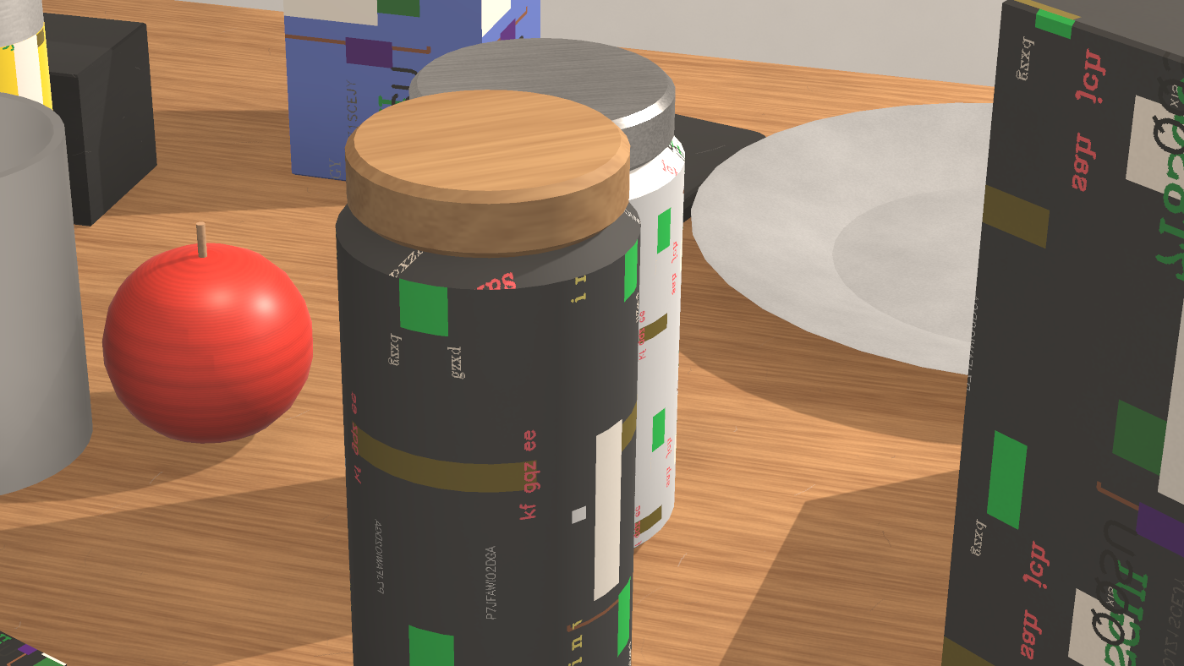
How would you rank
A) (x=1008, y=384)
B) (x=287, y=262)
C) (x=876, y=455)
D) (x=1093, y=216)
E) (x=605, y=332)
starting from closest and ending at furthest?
(x=1093, y=216) < (x=1008, y=384) < (x=605, y=332) < (x=876, y=455) < (x=287, y=262)

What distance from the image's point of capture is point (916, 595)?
0.634m

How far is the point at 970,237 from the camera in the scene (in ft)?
2.717

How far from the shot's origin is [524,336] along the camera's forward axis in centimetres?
49.7

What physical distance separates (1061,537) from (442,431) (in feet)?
0.446

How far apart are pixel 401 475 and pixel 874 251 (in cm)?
33.5

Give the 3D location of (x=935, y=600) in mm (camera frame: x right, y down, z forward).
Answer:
(90, 70, 632)

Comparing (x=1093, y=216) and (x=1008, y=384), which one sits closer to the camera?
(x=1093, y=216)

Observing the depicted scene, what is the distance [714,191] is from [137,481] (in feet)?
0.797

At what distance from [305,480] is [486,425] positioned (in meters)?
0.189

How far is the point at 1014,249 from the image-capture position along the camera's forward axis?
1.414 ft

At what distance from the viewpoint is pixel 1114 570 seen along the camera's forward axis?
1.426 ft

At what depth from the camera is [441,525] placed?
1.700ft

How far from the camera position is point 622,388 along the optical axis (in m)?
0.522

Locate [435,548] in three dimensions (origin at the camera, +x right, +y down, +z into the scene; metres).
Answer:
(-0.034, 0.047, 0.521)

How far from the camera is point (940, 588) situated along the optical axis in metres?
0.637

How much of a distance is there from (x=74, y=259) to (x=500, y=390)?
22.0 centimetres

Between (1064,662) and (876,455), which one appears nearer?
(1064,662)

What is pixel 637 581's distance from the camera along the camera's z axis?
0.639m

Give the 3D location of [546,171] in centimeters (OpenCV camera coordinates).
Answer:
(-0.9, -3.3, 49.5)

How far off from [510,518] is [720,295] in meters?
0.289

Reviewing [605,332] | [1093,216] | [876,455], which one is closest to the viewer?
[1093,216]

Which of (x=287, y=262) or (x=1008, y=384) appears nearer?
(x=1008, y=384)
